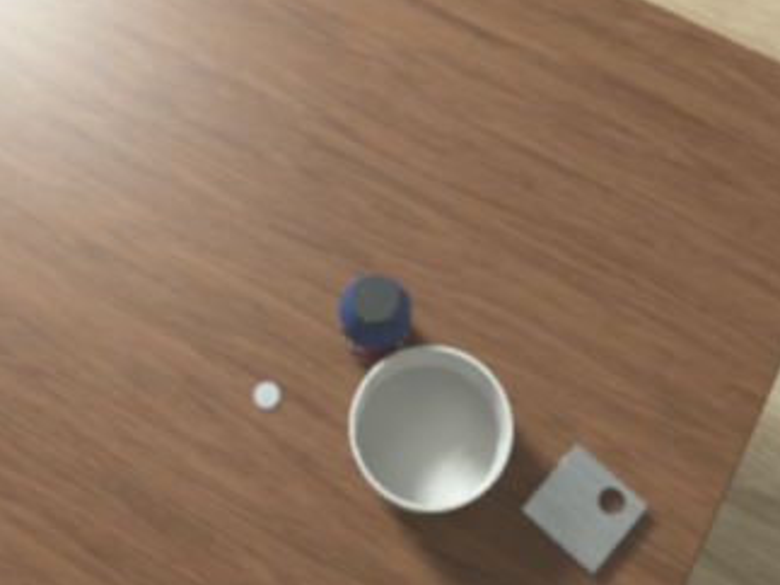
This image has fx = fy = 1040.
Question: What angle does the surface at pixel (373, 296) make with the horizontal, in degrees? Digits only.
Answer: 0

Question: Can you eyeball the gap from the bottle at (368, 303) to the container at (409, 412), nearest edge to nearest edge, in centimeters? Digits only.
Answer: 0.6

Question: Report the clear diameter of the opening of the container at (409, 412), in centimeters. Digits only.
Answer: 10.0

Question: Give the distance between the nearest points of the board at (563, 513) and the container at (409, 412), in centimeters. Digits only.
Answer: 2.8

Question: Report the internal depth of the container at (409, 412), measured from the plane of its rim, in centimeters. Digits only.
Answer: 6.0

